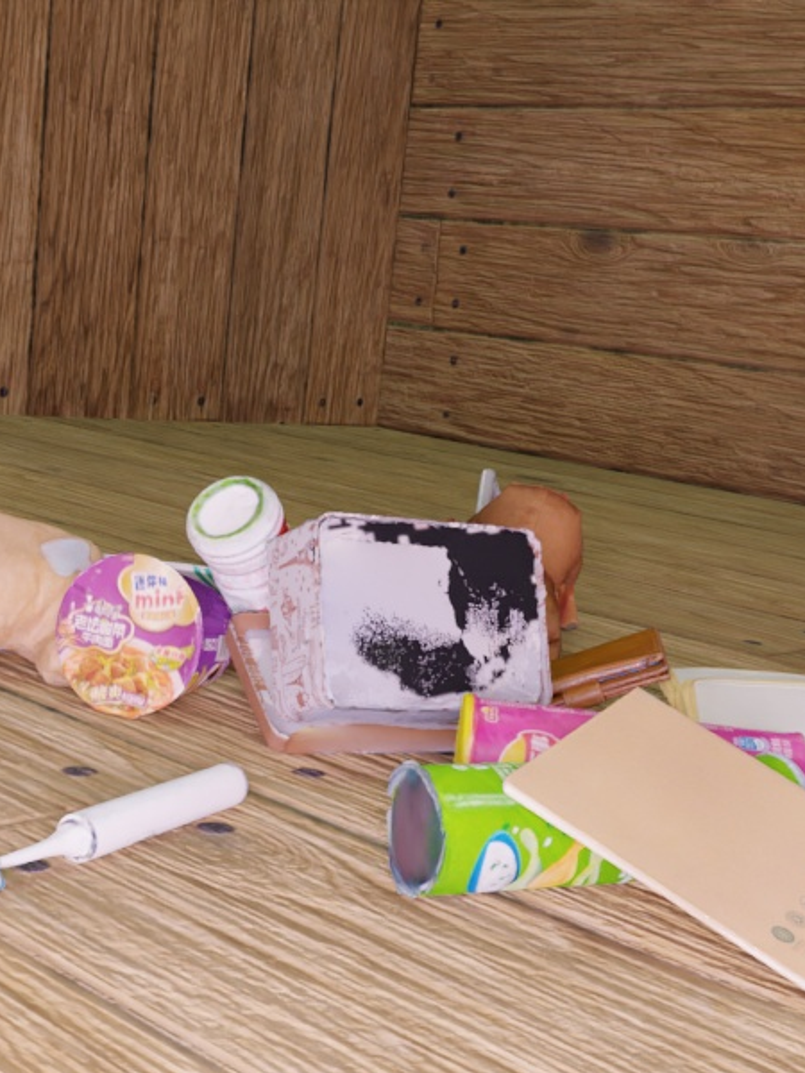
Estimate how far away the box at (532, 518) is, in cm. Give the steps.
Edges: (483, 499), (576, 580)
Physical size: about 11.6 cm
Size in pixels = sqrt((576 - 483)^2 + (580 - 499)^2) = 123 px
Focal length: about 1640 px
Depth = focal length * physical size / size in pixels = 1640 * 11.6 / 123 = 154.7 cm
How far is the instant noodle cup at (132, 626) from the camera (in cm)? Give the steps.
Edges: (56, 631), (227, 631)
Physical size: about 12.1 cm
Size in pixels = 227 - 56 = 171 px
Depth = focal length * physical size / size in pixels = 1640 * 12.1 / 171 = 116.0 cm
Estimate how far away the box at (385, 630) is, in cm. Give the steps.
Edges: (233, 630), (560, 630)
Physical size: about 22.5 cm
Size in pixels = 560 - 233 = 327 px
Depth = focal length * physical size / size in pixels = 1640 * 22.5 / 327 = 112.8 cm
